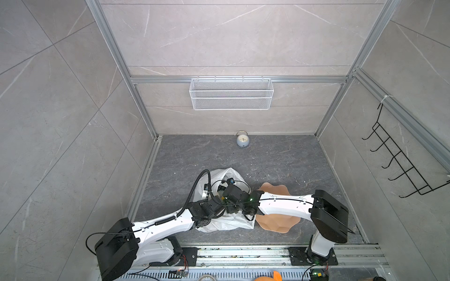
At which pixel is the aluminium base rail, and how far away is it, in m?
(213, 263), 0.745 m
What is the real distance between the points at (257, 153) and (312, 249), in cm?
62.0
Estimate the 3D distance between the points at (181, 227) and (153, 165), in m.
0.642
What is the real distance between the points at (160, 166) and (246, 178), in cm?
54.0
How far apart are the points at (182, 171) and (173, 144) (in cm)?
24.3
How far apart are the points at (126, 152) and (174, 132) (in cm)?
38.2
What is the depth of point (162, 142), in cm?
119.4
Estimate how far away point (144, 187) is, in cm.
97.7
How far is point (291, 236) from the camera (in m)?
0.810
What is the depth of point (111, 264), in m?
0.405
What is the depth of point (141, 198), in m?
0.935
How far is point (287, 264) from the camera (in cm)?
74.4
